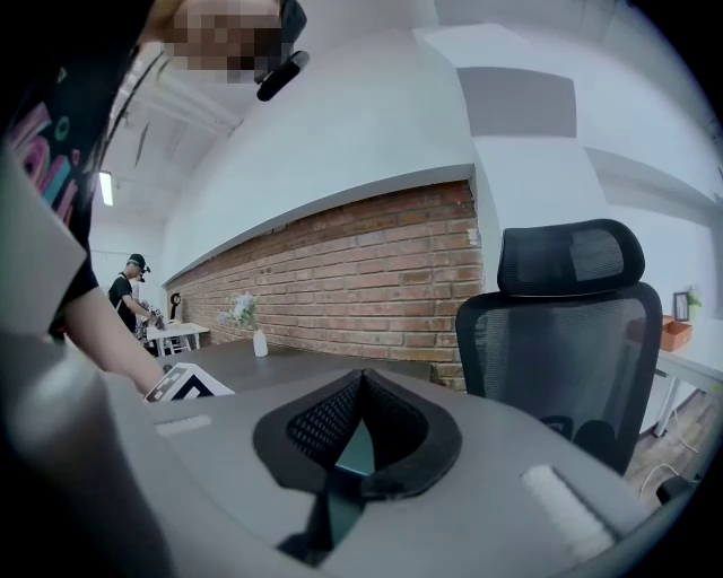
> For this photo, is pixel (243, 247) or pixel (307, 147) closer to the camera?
pixel (307, 147)
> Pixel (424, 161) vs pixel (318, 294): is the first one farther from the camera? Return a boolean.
false
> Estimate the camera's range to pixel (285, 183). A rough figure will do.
72 cm
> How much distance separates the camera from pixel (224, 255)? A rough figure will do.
119 cm
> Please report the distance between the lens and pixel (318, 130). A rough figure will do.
65 cm
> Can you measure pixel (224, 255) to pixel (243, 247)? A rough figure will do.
34 cm
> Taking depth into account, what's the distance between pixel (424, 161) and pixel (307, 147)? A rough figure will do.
57 cm
